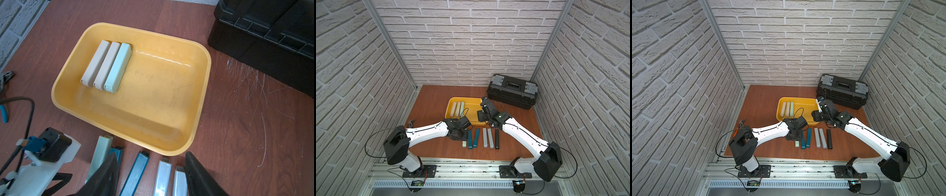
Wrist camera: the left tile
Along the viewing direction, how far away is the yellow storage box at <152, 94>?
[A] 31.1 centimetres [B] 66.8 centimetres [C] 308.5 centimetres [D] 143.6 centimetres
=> A
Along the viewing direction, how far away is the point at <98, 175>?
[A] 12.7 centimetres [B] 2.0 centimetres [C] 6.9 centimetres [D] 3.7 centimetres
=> C
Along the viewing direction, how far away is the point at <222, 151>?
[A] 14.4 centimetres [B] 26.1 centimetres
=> B
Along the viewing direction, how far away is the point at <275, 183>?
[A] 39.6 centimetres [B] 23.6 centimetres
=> B
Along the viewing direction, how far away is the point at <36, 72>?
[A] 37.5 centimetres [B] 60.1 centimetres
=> A
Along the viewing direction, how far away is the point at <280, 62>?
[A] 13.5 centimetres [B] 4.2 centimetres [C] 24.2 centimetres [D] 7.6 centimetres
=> C
